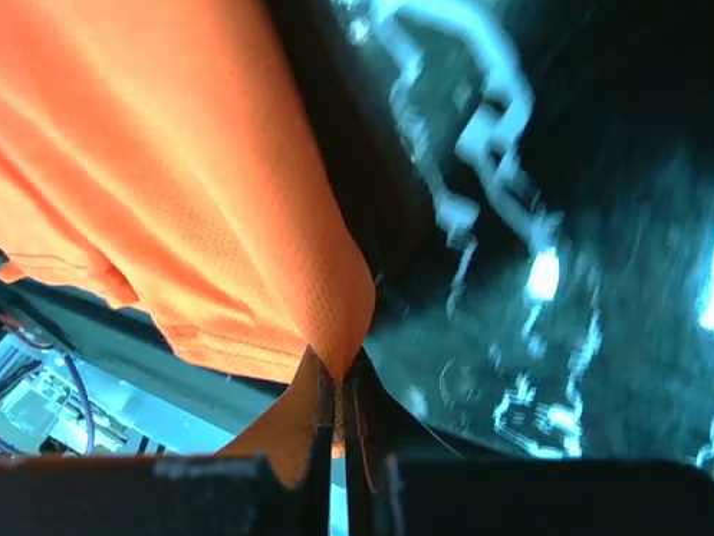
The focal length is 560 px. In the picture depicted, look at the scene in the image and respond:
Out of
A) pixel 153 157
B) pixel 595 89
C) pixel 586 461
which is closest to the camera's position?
pixel 586 461

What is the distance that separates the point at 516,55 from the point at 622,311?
50 mm

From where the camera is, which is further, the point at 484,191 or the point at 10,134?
the point at 10,134

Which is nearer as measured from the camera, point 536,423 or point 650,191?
point 650,191

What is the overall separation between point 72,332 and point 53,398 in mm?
1029

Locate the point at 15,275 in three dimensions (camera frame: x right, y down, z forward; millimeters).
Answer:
(-167, 3, 269)

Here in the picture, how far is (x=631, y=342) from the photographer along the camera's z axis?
0.331ft

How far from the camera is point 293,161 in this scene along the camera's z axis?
96 millimetres

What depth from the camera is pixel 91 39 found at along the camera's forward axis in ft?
0.32

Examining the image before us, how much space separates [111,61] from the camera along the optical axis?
0.10 meters

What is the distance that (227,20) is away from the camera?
8.1cm

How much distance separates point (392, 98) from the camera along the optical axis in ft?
0.27

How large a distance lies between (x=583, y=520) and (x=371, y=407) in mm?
67

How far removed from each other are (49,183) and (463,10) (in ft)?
0.42

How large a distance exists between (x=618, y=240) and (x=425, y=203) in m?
0.03

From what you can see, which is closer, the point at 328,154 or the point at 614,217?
the point at 614,217

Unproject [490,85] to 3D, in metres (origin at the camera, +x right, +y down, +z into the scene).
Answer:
(0.017, -0.023, 0.073)

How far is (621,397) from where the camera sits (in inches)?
4.58

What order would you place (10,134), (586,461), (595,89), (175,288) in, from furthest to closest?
(175,288) → (10,134) → (595,89) → (586,461)

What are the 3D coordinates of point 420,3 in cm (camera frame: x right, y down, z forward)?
(0.8, -3.2, 6.9)

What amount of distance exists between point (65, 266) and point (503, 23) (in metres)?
0.20

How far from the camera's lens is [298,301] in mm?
111

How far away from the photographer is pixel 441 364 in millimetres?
146
